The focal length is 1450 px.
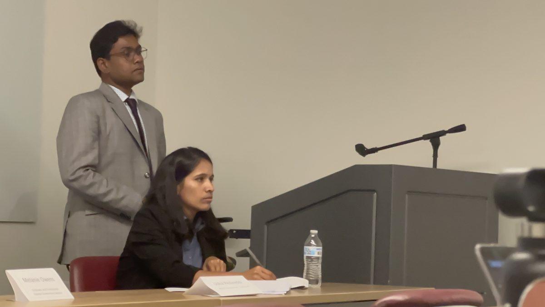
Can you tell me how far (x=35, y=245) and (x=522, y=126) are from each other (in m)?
2.83

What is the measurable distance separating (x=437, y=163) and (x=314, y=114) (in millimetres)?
1337

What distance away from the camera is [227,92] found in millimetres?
9906

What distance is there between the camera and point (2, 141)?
7.86 metres

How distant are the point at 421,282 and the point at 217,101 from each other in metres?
4.57

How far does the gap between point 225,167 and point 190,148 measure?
4.15 metres

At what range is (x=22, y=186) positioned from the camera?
26.6 feet

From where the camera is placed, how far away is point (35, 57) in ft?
27.6

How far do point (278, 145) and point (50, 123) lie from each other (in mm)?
1582

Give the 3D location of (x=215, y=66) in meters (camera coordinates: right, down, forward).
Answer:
(-0.39, -0.60, 10.04)

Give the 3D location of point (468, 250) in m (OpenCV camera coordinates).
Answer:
(0.81, 0.40, 6.00)

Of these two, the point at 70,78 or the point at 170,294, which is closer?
the point at 170,294

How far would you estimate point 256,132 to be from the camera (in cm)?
958

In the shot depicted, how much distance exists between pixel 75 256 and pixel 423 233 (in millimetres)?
1565

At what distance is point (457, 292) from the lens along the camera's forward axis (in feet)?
8.87

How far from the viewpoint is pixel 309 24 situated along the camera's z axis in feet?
30.6

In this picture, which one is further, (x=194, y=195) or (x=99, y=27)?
(x=99, y=27)

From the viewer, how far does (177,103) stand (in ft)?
33.6

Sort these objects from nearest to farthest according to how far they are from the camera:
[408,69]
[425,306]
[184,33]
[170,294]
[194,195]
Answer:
[425,306] → [170,294] → [194,195] → [408,69] → [184,33]

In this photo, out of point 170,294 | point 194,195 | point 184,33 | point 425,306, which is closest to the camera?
point 425,306

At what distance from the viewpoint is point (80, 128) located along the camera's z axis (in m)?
6.16

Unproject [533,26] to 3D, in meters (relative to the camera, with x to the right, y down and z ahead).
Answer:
(1.37, -0.67, 7.62)
